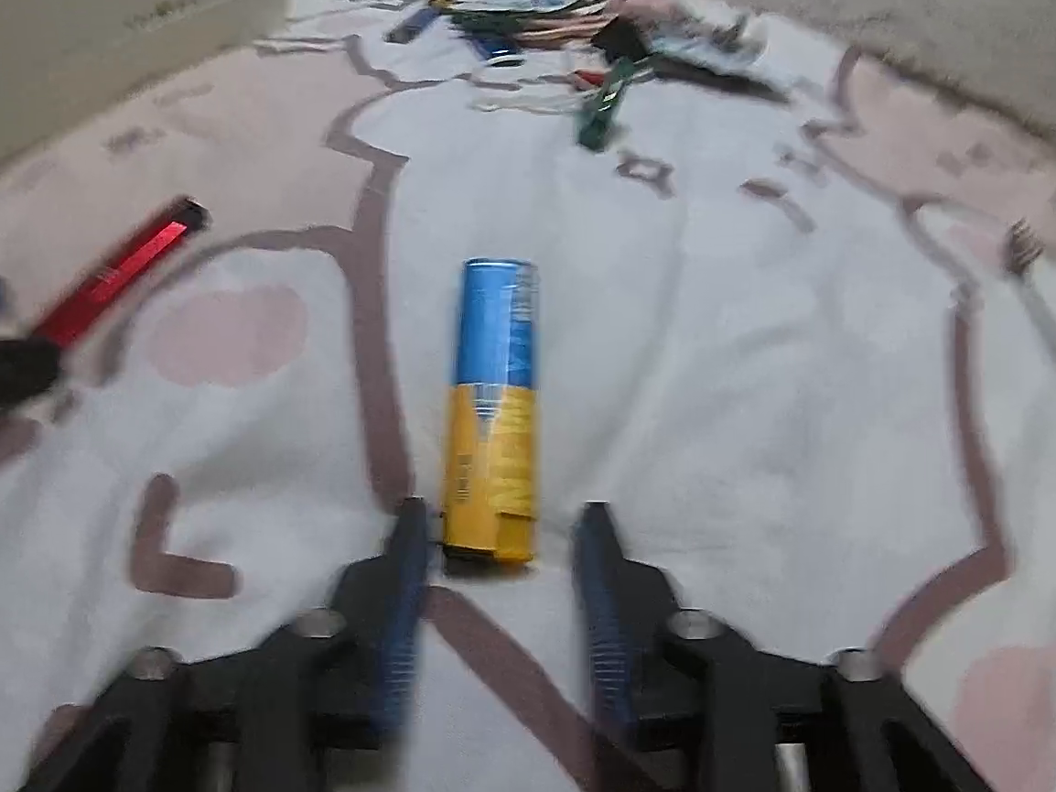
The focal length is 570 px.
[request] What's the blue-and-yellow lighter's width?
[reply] Probably around 0.7 in.
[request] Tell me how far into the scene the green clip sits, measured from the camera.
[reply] I'd say 8.6 in.
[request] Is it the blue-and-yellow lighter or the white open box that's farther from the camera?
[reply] I think the white open box.
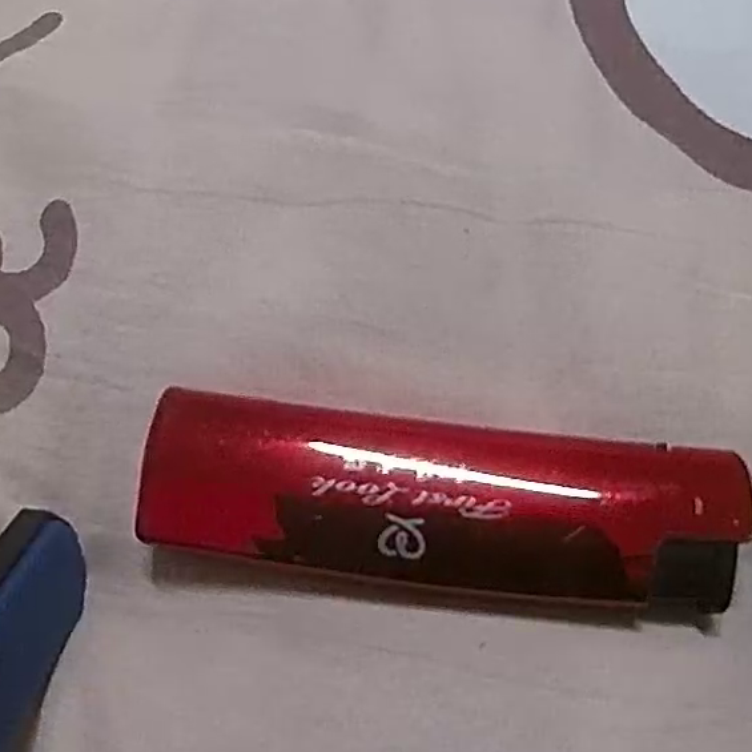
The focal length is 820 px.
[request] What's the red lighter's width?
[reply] Probably around 0.8 in.
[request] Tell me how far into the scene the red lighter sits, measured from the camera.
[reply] I'd say 3.5 in.
